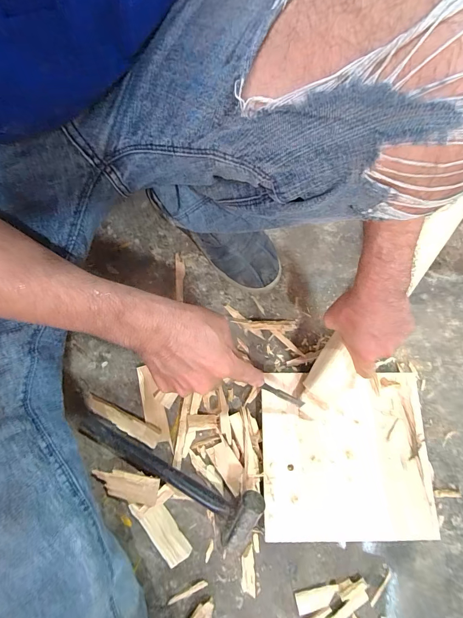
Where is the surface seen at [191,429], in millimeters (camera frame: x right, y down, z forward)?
(-60, 180, 475)

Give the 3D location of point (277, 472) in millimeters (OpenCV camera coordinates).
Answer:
(65, 233, 453)

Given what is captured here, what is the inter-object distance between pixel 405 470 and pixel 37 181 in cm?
58.3

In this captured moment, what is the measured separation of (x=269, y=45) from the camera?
18.8 cm

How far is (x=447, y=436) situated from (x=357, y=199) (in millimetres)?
461

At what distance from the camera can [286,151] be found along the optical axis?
0.198 meters

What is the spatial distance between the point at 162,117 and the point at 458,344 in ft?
1.846

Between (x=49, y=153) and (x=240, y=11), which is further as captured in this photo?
(x=49, y=153)

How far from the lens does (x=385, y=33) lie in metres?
0.152

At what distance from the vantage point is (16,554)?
1.000ft

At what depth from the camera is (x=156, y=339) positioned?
30.2 cm

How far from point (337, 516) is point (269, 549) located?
0.353 feet

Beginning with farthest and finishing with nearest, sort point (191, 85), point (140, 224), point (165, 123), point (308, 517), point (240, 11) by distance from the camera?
point (140, 224) → point (308, 517) → point (165, 123) → point (191, 85) → point (240, 11)

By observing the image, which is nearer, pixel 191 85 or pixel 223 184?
pixel 191 85

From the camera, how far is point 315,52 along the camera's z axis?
0.172 m

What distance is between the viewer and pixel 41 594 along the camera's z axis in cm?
31.0

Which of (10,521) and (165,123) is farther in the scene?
(10,521)

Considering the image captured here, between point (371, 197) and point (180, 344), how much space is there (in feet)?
0.660

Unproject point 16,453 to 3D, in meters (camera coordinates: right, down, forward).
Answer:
(-0.215, 0.145, 0.318)

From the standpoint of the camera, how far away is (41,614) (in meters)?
0.311

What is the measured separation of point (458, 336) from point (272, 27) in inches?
21.54

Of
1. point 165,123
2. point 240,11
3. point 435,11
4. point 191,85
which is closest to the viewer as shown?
point 435,11

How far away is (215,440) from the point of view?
0.481 metres
